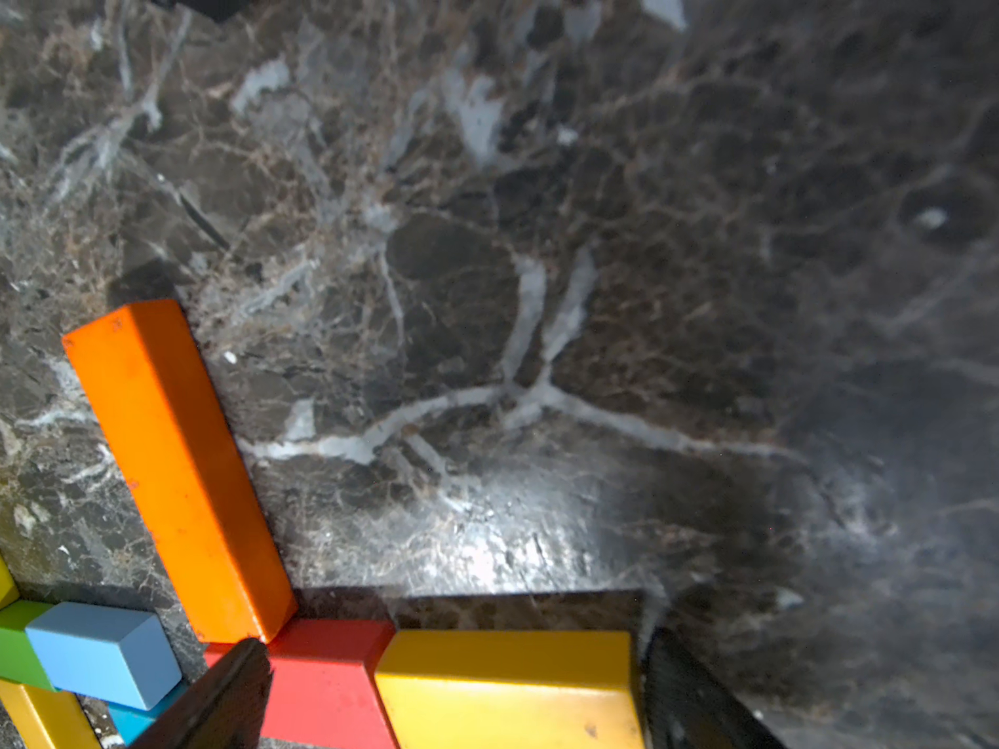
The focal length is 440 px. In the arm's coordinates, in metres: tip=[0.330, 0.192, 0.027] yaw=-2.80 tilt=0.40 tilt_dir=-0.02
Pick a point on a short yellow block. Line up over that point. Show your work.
Short yellow block: pixel (511, 702)
Where the gripper would land: (478, 602)
Gap right in the picture: about 0.012 m
Gap up in the picture: about -0.011 m
Picture right, in the arm's axes = (cos(yaw), sin(yaw)) = (cos(-2.80), sin(-2.80)) = (-0.942, -0.335)
Picture up, in the arm's axes = (-sin(yaw), cos(yaw)) = (0.335, -0.942)
Move = gap right * picture right + gap up * picture up = 0.012 * (-0.942, -0.335) + (-0.011) * (0.335, -0.942) = (-0.015, 0.006) m
New position = tip + move = (0.330, 0.192) + (-0.015, 0.006) = (0.315, 0.198) m
Distance to move = sqrt((-0.015)^2 + 0.006^2) = 0.016 m
Already lined up (within 0.02 m)? 0.016 < 0.02, so yes
